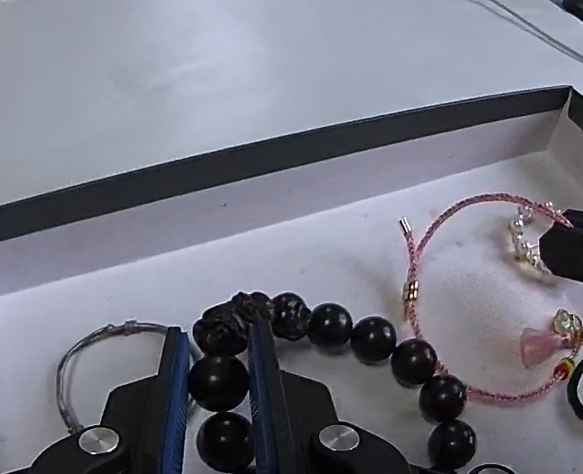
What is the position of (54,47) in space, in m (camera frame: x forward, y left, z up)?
(0.289, 0.151, 0.123)

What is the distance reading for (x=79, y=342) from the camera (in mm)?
154

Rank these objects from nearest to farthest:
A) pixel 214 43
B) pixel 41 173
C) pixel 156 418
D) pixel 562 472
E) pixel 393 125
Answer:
pixel 156 418
pixel 562 472
pixel 393 125
pixel 41 173
pixel 214 43

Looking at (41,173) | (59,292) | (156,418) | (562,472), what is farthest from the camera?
(41,173)

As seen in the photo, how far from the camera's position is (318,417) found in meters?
0.090

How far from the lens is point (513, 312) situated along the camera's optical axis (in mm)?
179

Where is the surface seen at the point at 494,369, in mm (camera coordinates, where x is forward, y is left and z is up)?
(163, -71, -45)

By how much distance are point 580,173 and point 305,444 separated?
0.221m

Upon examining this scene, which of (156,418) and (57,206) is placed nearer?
(156,418)

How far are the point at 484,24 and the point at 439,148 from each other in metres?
0.214

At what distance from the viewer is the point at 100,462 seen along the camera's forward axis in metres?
0.070

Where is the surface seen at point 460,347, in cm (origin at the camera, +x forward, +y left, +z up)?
(16.8, -5.9, -3.8)

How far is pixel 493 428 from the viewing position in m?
0.148

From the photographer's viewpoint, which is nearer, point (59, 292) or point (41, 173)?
point (59, 292)

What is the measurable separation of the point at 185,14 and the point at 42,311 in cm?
24.5

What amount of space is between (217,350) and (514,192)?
167mm

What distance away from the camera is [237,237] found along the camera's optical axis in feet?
0.625

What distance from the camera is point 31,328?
0.156 m

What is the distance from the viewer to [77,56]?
11.05 inches

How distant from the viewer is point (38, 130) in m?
0.231

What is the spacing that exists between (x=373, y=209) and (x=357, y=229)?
0.044 ft

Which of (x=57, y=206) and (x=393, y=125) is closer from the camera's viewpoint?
(x=57, y=206)

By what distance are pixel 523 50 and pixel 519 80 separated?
5.3 centimetres
